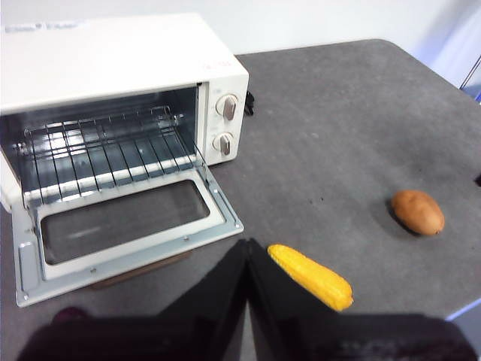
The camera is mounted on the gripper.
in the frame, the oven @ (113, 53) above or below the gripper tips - above
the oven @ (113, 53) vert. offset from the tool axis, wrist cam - up 7.0 cm
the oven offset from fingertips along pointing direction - 39.8 cm
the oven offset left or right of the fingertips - left 18.4 cm
